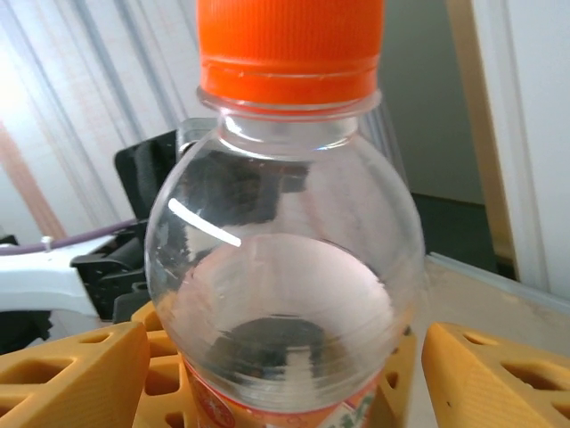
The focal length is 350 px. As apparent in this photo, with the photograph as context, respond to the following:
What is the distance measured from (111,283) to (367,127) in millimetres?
745

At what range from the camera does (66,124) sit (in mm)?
666

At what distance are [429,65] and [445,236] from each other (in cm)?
123.4

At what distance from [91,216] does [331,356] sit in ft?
2.459

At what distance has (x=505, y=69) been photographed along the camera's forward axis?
0.628 meters

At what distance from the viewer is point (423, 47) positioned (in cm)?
249.4

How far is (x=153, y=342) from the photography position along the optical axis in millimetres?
119

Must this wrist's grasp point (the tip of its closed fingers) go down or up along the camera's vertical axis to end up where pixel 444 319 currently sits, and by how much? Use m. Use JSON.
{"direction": "down", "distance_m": 0.180}

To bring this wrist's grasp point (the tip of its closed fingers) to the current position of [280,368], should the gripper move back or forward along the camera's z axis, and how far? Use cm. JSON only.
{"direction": "back", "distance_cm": 2.3}

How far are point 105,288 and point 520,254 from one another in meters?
0.824

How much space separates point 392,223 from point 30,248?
36.0 cm

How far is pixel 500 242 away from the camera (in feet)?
2.614

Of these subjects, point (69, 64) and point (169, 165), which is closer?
point (169, 165)

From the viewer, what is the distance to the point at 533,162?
0.657 m

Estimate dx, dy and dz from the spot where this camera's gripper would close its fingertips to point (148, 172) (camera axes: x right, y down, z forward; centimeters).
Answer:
(-8.4, -5.8, 12.2)

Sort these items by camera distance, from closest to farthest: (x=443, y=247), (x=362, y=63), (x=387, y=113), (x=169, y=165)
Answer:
1. (x=362, y=63)
2. (x=169, y=165)
3. (x=387, y=113)
4. (x=443, y=247)

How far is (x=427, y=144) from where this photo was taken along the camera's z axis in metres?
2.864

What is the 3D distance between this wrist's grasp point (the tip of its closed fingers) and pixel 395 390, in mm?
47

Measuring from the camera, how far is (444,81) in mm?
2465

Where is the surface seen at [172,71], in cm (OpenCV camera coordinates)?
(-22.7, -28.7, 71.6)

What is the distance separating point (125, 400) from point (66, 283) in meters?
0.252

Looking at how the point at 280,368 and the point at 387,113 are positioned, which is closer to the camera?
the point at 280,368

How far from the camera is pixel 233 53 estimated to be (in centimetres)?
5.8

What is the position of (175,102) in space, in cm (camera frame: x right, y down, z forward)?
(-22.4, -22.8, 72.7)

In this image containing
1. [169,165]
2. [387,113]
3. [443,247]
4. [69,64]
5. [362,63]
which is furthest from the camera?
[443,247]

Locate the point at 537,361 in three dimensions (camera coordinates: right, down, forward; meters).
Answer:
(0.052, 0.030, 0.070)

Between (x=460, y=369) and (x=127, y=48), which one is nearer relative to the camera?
(x=460, y=369)
